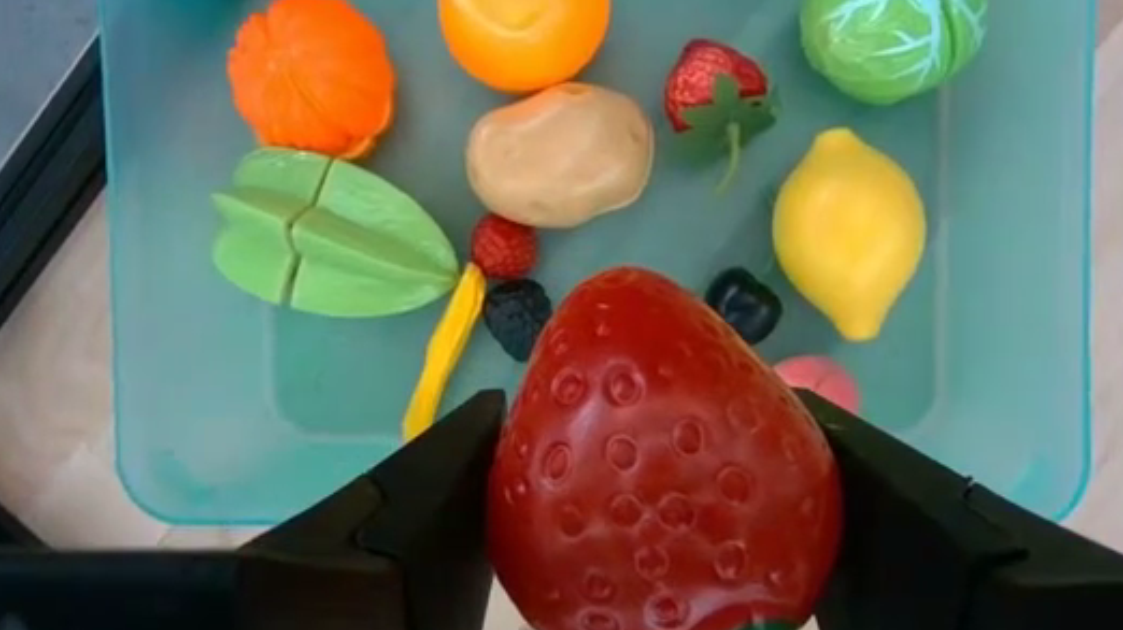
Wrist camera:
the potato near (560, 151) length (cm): 5.7
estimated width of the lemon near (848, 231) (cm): 4.5
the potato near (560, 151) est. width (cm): 4.1
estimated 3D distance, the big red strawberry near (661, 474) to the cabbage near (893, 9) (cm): 17.4
